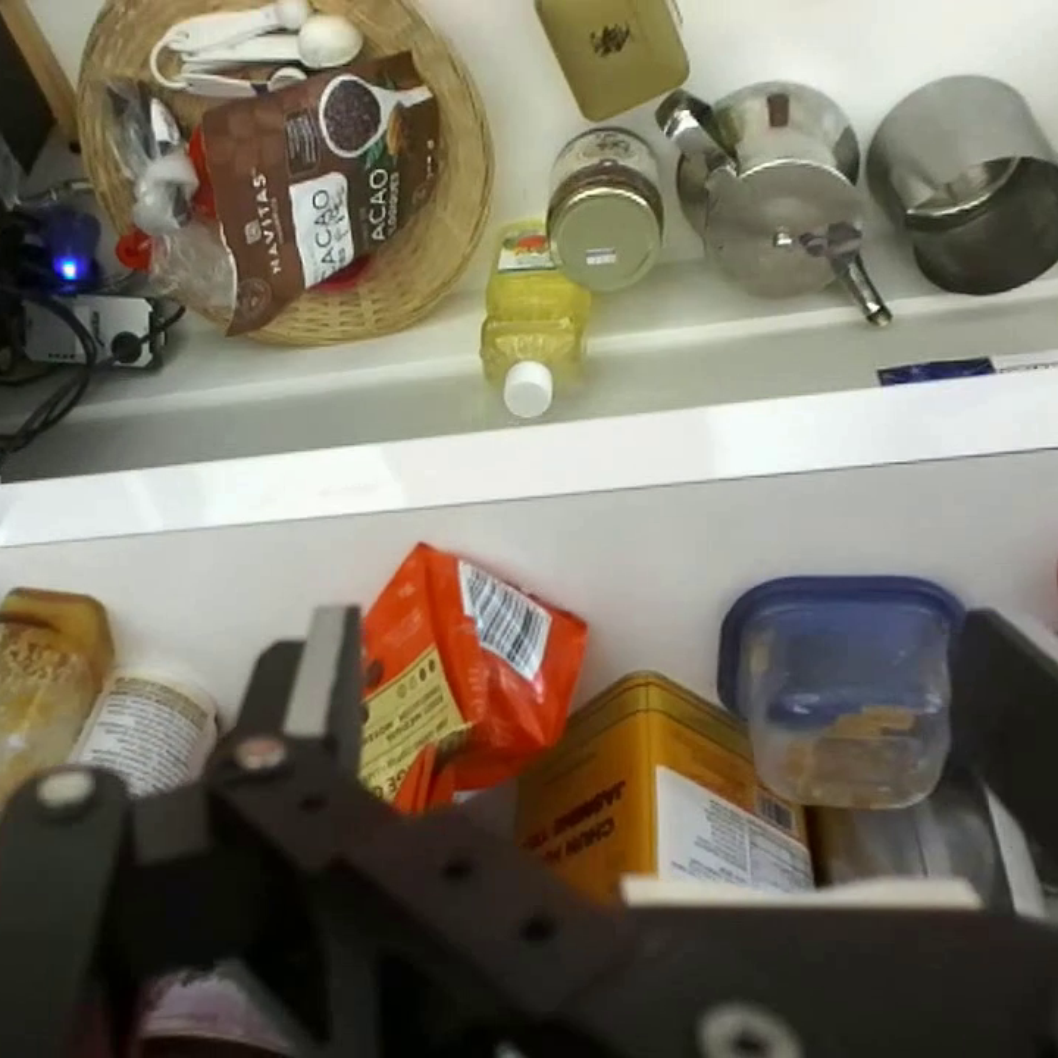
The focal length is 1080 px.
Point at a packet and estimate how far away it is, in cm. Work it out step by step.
Position in the image: (321, 149)
Edges: (291, 87), (347, 264)
Apparent span = √((347 − 291)² + (264 − 87)²) = 186 px
Real span ≈ 11.8 cm
Depth = focal length × real span ÷ apparent span = 1080 × 11.8 ÷ 186 = 68.5 cm
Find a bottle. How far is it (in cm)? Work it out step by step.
Position in the image: (537, 299)
Edges: (487, 314), (585, 325)
Apparent span = √((585 − 487)² + (325 − 314)²) = 99 px
Real span ≈ 6.8 cm
Depth = focal length × real span ÷ apparent span = 1080 × 6.8 ÷ 99 = 74.2 cm
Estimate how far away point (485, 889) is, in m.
0.09
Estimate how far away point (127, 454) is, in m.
0.81
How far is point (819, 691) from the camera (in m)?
0.34
